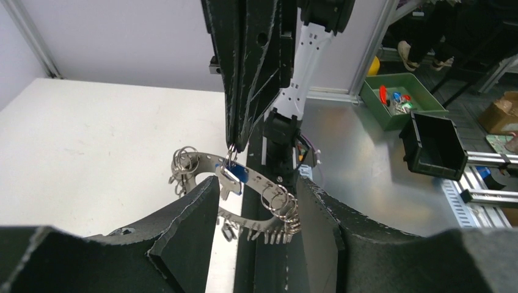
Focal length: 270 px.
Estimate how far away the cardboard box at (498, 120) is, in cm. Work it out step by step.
Physical size ≈ 27.9 cm
Endpoints: (498, 100), (498, 133)
Size in the image = 133 - 100 = 33 px
Distance from the camera = focal length · physical size / size in the image = 270 · 27.9 / 33 = 228.3 cm
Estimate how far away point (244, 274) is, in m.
0.503
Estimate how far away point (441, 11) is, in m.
1.892
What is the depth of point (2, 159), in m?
0.626
